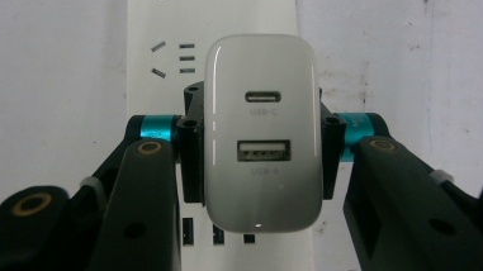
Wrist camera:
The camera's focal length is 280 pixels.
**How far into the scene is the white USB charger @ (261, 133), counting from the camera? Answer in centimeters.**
8.0 cm

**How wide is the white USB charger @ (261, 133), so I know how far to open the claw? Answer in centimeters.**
3.4 cm

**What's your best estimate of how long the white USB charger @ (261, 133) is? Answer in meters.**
0.059 m

